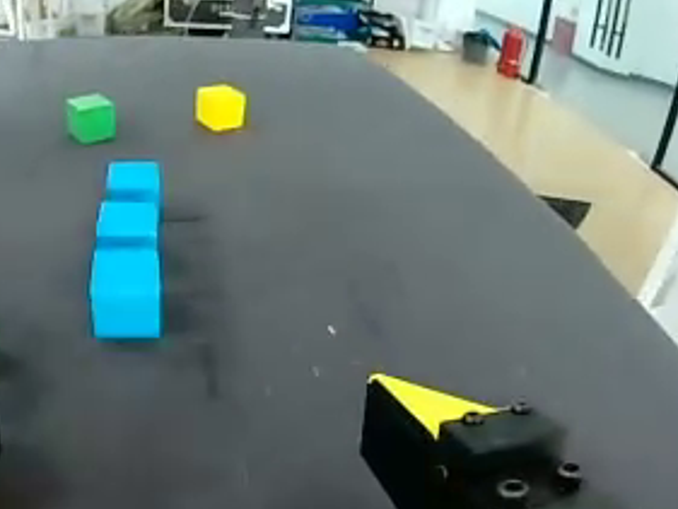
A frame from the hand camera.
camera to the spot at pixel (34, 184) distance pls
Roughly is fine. roughly 298 mm
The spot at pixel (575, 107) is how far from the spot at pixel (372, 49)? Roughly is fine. roughly 1903 mm
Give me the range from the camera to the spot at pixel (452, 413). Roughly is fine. roughly 91 mm
